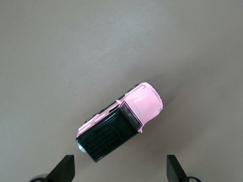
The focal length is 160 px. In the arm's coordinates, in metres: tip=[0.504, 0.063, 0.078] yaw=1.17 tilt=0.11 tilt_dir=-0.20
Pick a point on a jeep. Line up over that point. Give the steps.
Jeep: at (121, 125)
Where the gripper would land: (122, 140)
Error right in the picture ~ -0.001 m
Error up in the picture ~ 0.020 m
Picture right, in the arm's axes = (cos(yaw), sin(yaw)) = (cos(1.17), sin(1.17)) = (0.390, 0.921)
Picture up, in the arm's axes = (-sin(yaw), cos(yaw)) = (-0.921, 0.390)
Move = error right * picture right + error up * picture up = -0.001 * (0.390, 0.921) + 0.020 * (-0.921, 0.390) = (-0.019, 0.007) m
Target = tip + move = (0.504, 0.063) + (-0.019, 0.007) = (0.485, 0.070) m
Distance to move = sqrt((-0.019)**2 + 0.007**2) = 0.02025 m
Lined up to begin with (within 0.02 m)? 0.02025 >= 0.02, so no
